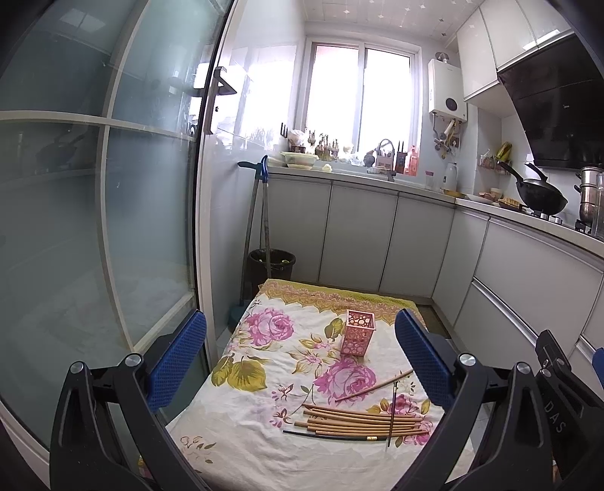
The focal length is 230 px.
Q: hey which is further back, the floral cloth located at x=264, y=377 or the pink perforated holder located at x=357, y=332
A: The pink perforated holder
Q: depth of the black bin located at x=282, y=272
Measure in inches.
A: 47.0 inches
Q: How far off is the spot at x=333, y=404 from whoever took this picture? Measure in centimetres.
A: 40.7 centimetres
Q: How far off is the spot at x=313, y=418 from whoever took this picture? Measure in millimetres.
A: 367 millimetres
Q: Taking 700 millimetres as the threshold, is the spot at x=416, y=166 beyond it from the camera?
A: Yes
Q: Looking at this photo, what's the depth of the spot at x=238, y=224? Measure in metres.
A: 1.070 metres
